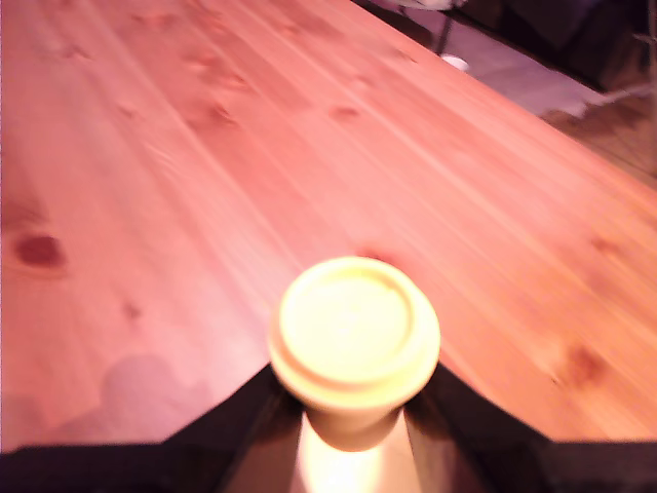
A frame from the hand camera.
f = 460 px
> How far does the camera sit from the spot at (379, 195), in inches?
16.3 in
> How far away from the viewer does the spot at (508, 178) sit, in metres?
0.452 m
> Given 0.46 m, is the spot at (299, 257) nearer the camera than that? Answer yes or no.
Yes
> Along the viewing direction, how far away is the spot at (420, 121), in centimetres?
50.8 cm
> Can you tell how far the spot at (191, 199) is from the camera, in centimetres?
38.4 cm
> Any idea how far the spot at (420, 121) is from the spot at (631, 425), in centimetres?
34.5 cm
